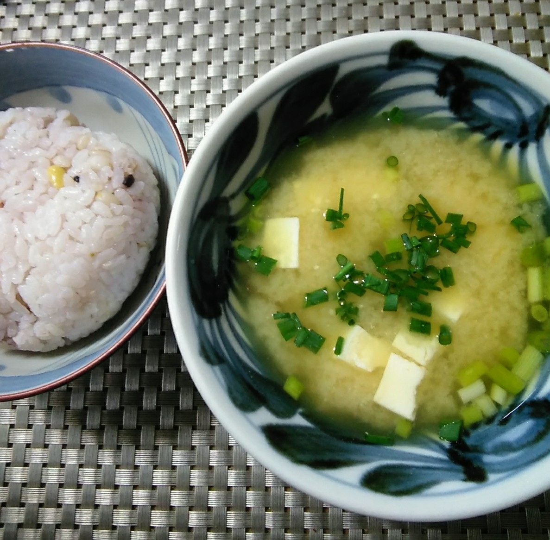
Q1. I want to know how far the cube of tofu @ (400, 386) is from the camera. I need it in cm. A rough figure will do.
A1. Around 21 centimetres.

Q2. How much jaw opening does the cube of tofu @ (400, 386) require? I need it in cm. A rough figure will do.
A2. About 1 centimetre across.

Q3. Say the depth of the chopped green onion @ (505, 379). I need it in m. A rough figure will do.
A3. About 0.21 metres.

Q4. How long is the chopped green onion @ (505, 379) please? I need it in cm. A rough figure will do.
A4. About 1 centimetre, I think.

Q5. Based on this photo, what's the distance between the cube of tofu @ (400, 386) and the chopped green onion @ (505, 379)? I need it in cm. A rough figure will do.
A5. ~3 centimetres

